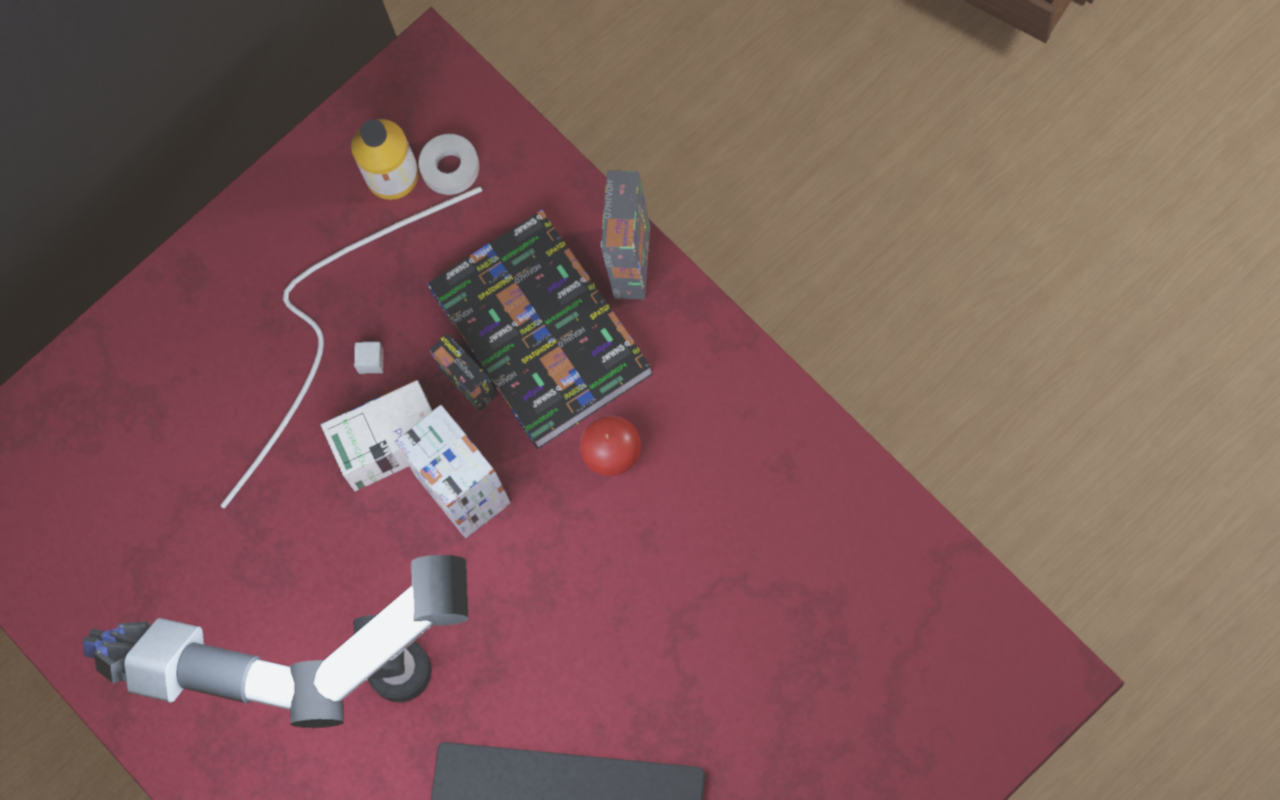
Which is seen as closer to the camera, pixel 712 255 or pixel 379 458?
pixel 379 458

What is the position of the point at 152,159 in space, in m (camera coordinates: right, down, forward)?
(-0.627, -0.310, 3.359)

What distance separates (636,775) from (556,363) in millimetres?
489

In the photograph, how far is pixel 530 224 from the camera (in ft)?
10.163

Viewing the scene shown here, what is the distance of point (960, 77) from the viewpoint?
398.4 centimetres

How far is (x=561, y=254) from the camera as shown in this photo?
10.118 feet

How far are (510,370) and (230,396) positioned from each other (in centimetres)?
33.9

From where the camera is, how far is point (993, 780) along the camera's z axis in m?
2.900

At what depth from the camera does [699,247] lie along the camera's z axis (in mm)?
3937

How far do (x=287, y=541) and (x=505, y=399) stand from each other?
303 mm

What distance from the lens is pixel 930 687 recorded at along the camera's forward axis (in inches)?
115.55

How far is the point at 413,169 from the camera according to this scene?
10.256 feet

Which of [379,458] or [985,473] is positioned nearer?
[379,458]

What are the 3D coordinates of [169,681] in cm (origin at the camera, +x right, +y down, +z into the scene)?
(-48.3, 28.9, 267.7)

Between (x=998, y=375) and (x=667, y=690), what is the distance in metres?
1.082

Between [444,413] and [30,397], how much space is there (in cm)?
55.1

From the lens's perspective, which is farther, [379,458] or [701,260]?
[701,260]

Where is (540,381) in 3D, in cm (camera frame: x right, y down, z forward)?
(-11.6, -2.2, 304.1)

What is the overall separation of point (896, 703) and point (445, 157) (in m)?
0.855

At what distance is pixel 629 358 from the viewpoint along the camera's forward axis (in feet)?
9.976

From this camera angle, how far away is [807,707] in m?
2.939
